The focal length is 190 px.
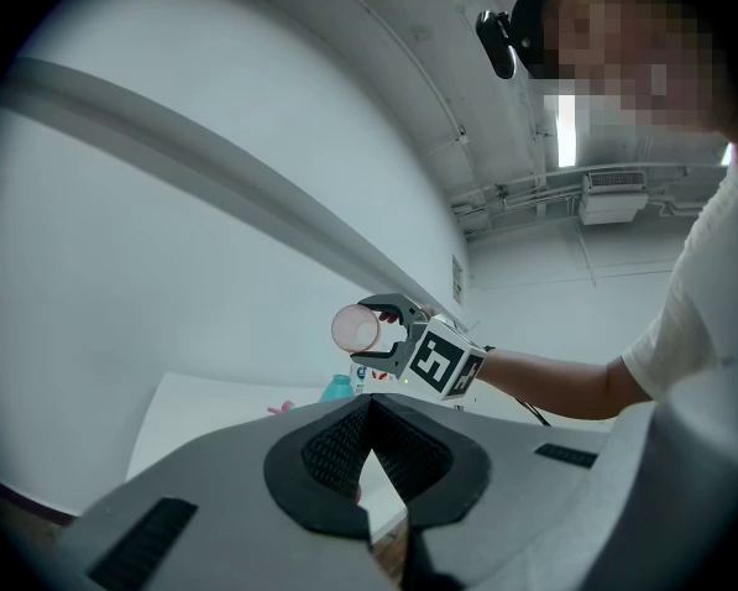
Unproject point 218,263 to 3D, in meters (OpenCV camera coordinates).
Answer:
(-0.524, -0.115, 0.546)

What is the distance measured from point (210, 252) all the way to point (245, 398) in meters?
0.49

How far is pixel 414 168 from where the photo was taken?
1.54 m

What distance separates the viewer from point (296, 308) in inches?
30.05

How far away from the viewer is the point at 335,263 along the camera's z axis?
37.47 inches

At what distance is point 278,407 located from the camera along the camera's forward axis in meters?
0.40

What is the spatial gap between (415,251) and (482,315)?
5.833 ft

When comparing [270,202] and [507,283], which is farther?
[507,283]

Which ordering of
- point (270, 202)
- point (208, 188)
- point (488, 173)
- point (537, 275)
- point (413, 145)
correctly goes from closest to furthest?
point (208, 188)
point (270, 202)
point (413, 145)
point (488, 173)
point (537, 275)

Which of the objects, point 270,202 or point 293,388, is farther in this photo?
point 270,202

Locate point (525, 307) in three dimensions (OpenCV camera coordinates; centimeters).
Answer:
(210.0, 13.7, 207.2)

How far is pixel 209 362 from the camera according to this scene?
1.602ft

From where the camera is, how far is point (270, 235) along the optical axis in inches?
27.61

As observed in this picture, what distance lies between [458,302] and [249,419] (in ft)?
7.32

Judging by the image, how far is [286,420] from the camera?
67mm

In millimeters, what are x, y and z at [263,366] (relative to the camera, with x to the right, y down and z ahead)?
(-400, 268, 627)

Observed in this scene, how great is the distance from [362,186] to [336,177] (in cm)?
18.4

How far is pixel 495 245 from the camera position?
8.499ft

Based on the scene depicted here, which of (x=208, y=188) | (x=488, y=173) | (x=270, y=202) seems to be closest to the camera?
(x=208, y=188)

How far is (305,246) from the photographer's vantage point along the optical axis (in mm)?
826

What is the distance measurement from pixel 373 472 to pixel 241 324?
62.2 cm

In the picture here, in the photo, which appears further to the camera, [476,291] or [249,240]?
[476,291]

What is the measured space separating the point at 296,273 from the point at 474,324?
251.6cm
